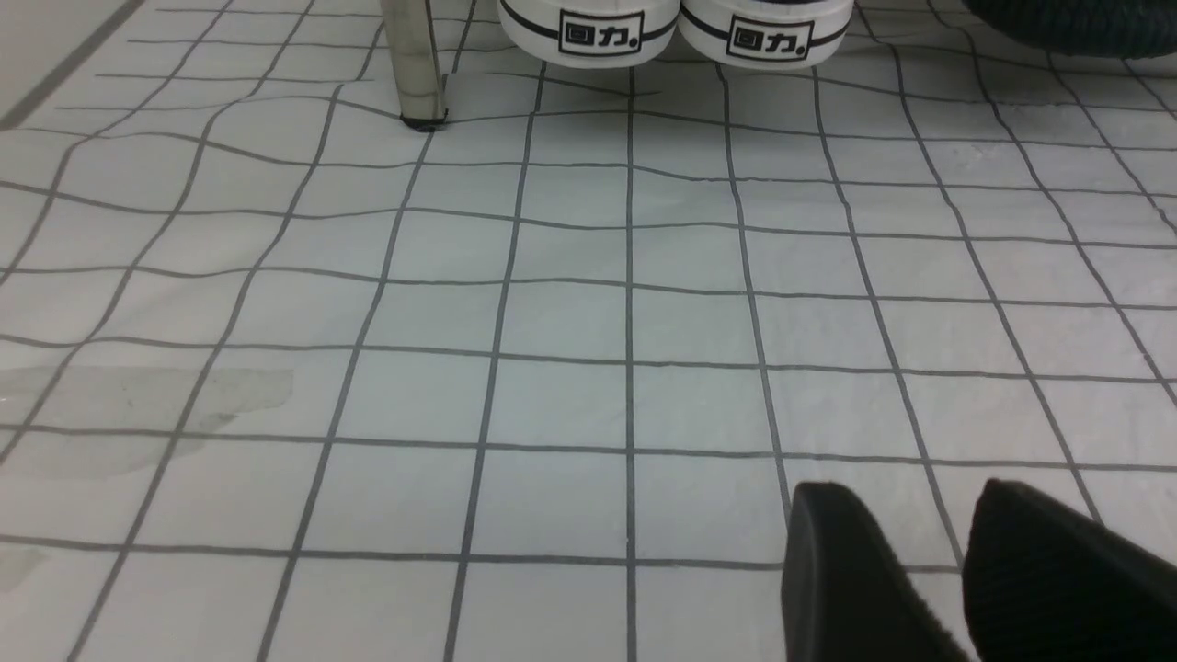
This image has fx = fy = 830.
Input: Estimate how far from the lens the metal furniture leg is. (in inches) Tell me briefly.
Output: Depth: 13.0 in.
